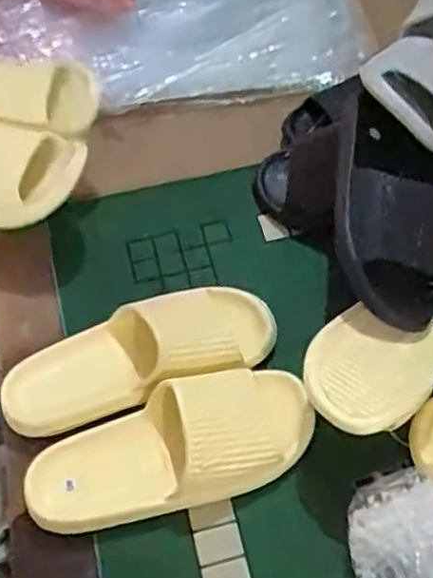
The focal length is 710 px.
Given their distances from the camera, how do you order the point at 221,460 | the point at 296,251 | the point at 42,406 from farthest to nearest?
1. the point at 296,251
2. the point at 42,406
3. the point at 221,460

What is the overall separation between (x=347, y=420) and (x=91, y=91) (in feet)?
1.575

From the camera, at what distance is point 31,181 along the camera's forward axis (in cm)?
77.7

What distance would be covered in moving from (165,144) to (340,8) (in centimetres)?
31.7

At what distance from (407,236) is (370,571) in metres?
0.332

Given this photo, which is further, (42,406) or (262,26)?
(262,26)

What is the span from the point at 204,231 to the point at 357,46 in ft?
1.229

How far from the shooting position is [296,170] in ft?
2.726

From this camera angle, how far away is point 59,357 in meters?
0.705

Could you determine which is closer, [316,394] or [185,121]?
[316,394]

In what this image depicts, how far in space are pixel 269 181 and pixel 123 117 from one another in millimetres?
259

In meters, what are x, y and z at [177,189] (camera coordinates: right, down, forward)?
(-0.046, -0.118, 0.857)

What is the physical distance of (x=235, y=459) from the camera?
24.30 inches

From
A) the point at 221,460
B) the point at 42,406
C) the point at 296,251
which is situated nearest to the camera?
the point at 221,460

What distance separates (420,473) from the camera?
0.581m

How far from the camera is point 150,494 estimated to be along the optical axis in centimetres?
61.4

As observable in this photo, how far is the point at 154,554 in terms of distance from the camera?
61.3 cm

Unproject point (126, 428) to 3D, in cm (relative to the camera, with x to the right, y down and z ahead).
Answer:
(-8.1, 12.7, 64.9)

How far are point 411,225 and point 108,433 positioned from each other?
1.193ft

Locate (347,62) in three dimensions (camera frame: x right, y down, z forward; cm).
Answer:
(18.1, -31.3, 98.7)

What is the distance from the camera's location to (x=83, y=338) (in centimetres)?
71.0

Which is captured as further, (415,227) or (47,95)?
(47,95)

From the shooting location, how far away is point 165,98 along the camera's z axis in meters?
0.980
